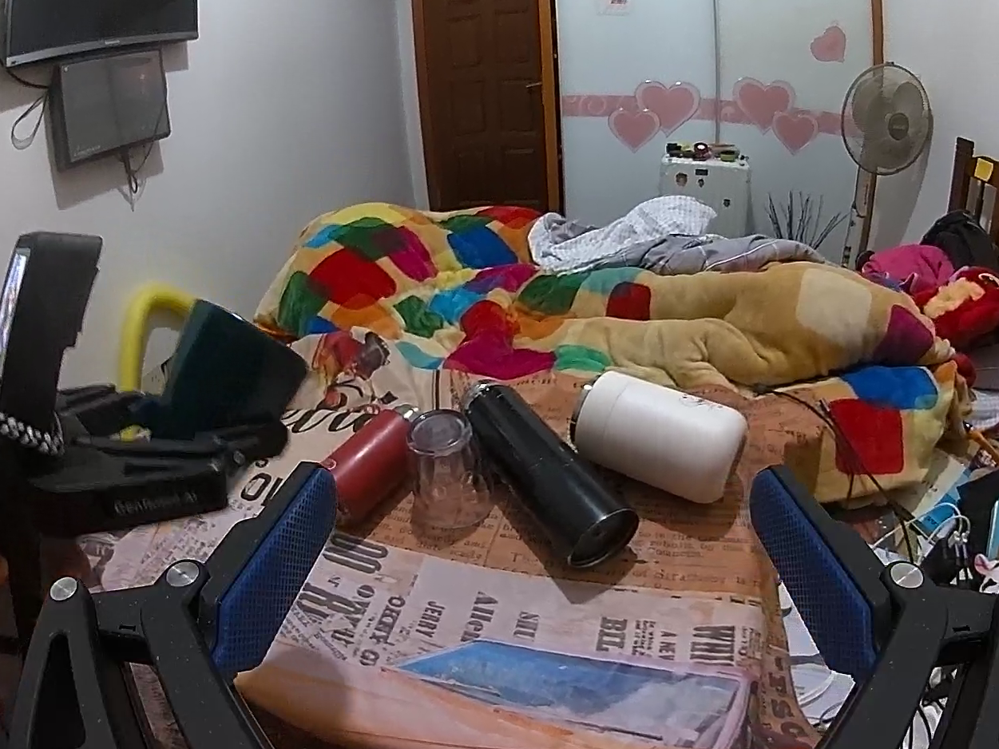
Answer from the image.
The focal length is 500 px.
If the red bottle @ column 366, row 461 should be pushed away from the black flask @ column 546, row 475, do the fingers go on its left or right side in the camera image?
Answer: right
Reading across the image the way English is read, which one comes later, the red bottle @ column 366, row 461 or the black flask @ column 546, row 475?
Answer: the black flask
